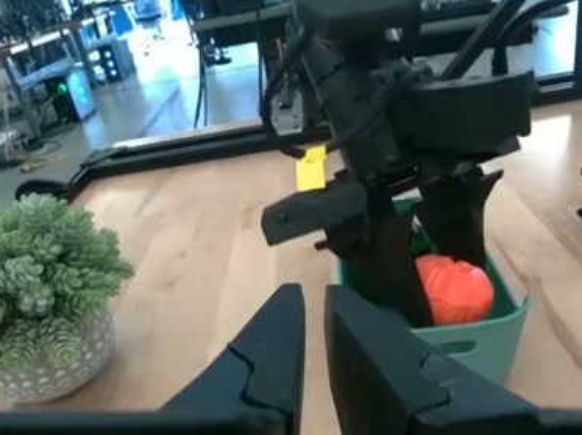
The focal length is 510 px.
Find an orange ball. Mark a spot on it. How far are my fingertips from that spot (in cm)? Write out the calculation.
Where the fingertips would meet: at (317, 311), depth ≈ 11.0 cm
Orange ball: at (456, 281), depth ≈ 26.7 cm
Forward = object depth - fingertip depth = 26.7 - 11.0 = 15.7 cm
Right of the fingertips ≈ 8.8 cm
Down from the fingertips ≈ 1.2 cm
Distance = √(forward² + right² + down²) = √(15.7² + 8.8² + 1.2²) = 18.0 cm
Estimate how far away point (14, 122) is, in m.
3.979
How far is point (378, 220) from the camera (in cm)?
26.3
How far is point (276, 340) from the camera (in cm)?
7.8
